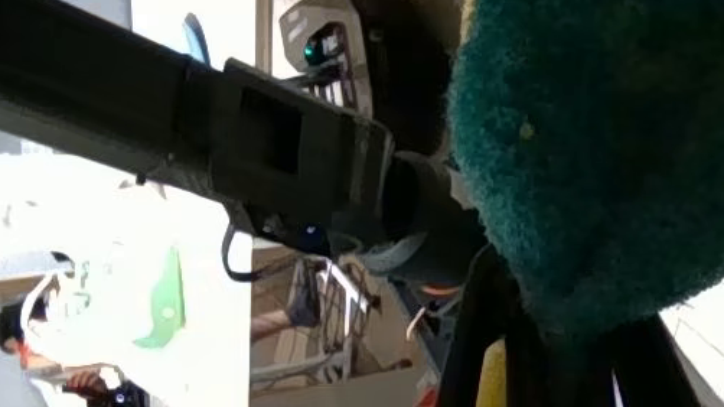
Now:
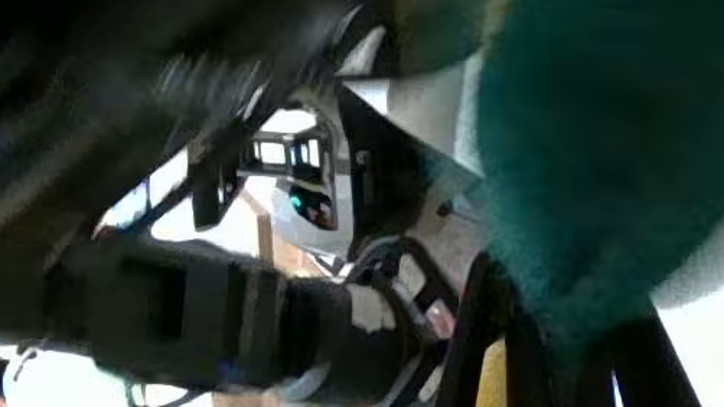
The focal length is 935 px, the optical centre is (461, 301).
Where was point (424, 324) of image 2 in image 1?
hidden
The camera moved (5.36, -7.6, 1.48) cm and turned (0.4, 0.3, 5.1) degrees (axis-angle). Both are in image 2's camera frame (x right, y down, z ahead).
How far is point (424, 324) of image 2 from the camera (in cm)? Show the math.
Match in image 1: hidden, so can't triangulate
Estimated depth ~ 64.6 cm
